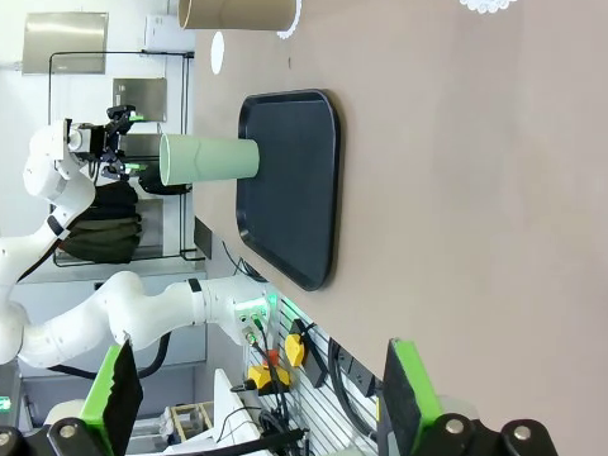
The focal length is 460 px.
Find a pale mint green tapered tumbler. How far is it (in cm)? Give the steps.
Pixel: (189, 157)
Edges: (209, 138), (209, 180)
Apparent size = 180 - 138 = 42 px
True size ≈ 6.8 cm
Distance from the camera = focal length · true size / apparent size = 460 · 6.8 / 42 = 74.5 cm
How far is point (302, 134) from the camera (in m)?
0.621
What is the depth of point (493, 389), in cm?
32.3
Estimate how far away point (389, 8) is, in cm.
41.7
